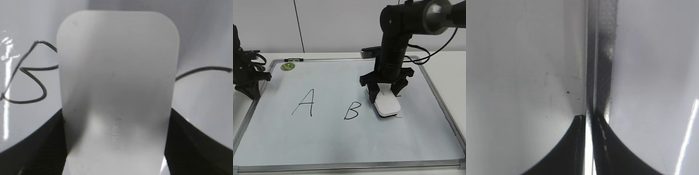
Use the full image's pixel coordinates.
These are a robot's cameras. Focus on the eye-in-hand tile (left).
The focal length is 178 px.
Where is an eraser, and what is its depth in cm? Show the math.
Position in the image: (116, 72)
Opposite edges: (60, 92), (172, 92)
Span in the image = 172 - 60 = 112 px
Physical span ≈ 6.2 cm
Distance = focal length · physical span / span in the image = 178 · 6.2 / 112 = 9.9 cm
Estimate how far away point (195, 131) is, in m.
0.086
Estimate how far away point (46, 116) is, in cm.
21.4
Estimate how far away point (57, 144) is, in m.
0.090
